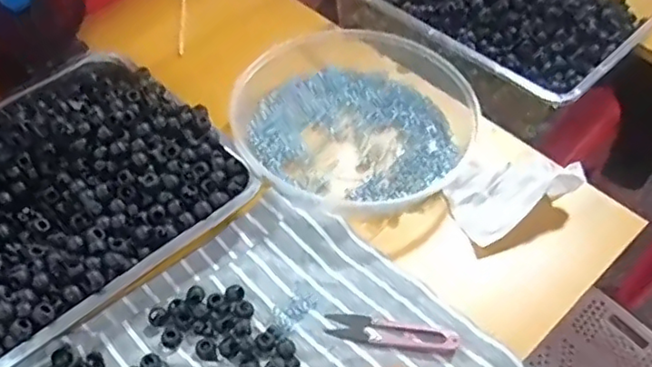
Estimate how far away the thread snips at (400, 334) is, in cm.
48.9
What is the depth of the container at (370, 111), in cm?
60.1
